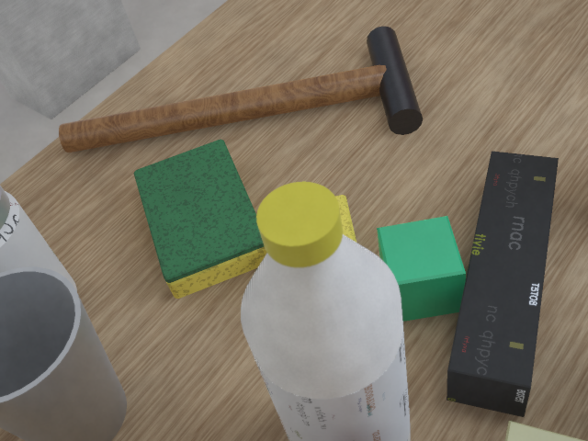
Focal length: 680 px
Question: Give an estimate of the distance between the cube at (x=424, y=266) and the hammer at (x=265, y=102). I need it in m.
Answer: ~0.224 m

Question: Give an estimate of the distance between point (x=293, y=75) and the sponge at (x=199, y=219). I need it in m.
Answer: ~0.193 m

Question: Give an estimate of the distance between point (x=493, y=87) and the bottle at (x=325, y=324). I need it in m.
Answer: ~0.367 m

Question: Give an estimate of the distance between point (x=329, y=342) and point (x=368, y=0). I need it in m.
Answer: ~0.485 m

